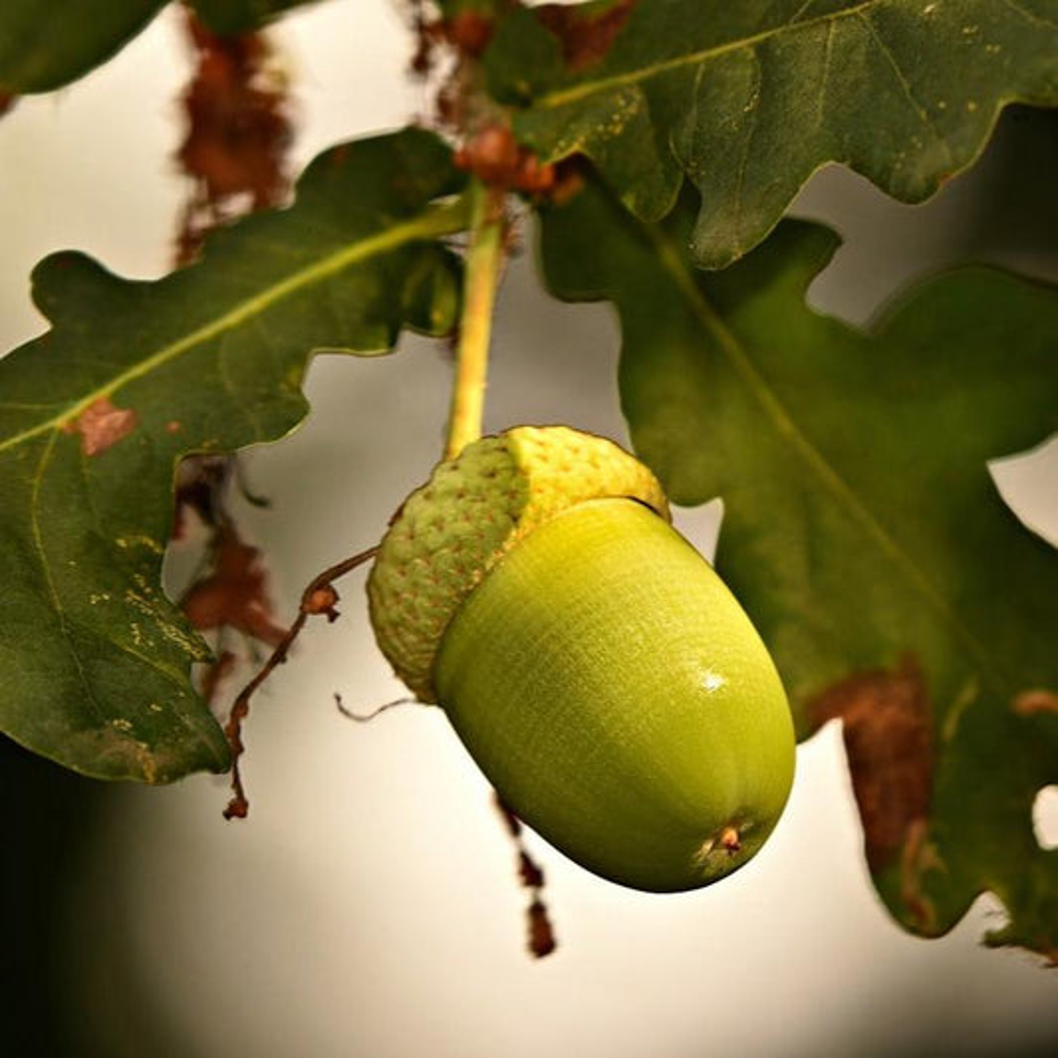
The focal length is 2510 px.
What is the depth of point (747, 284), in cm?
15.6
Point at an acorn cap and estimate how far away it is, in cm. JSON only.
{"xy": [483, 530], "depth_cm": 14.0}
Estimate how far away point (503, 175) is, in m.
0.15
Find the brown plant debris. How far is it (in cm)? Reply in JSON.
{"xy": [241, 705], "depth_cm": 14.4}
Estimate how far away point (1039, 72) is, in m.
0.13
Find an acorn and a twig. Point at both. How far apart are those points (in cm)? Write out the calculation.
Acorn: at (586, 658), depth ≈ 13.1 cm
Twig: at (477, 316), depth ≈ 15.2 cm
Offset in the image plane ≈ 2.1 cm
Depth offset = 15.2 − 13.1 = 2.1 cm
Distance = √(offset in the image plane² + depth offset²) = √(2.1² + 2.1²) = 3.0 cm
